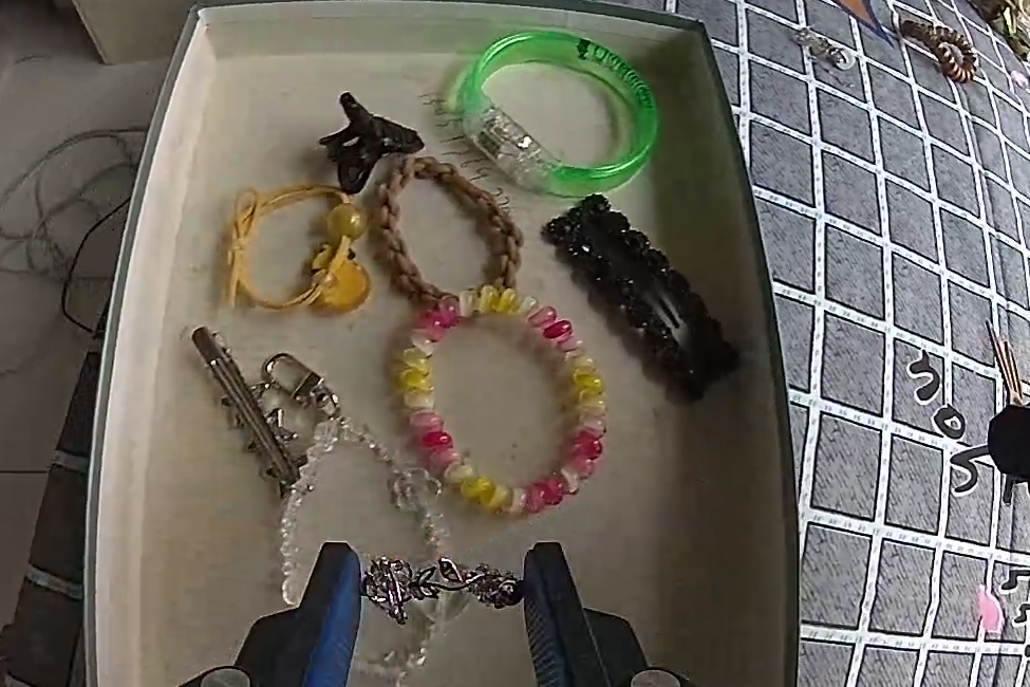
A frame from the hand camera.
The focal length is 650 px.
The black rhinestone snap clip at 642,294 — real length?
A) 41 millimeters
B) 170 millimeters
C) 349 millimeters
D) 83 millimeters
D) 83 millimeters
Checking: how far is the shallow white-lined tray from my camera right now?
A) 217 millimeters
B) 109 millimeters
A) 217 millimeters
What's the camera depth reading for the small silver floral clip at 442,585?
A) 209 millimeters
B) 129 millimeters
B) 129 millimeters
